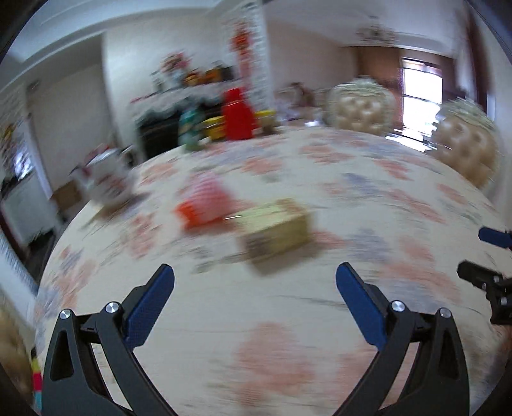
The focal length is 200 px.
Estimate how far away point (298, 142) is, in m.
0.71
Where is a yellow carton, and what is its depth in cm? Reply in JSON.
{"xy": [276, 227], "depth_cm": 23.2}
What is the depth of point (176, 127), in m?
2.05
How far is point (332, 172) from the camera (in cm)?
46.0
